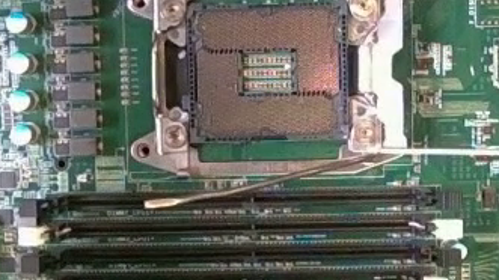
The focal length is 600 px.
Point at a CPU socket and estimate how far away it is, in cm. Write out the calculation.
Pixel: (255, 71)
Opposite edges: (190, 73), (345, 71)
Size in pixels = √((345 − 190)² + (73 − 71)²) = 155 px
Real size ≈ 5.7 cm
Depth = focal length × real size / size in pixels = 600 × 5.7 / 155 = 22.1 cm
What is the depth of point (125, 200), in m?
0.222
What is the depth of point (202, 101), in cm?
22.0
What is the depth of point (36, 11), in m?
0.223
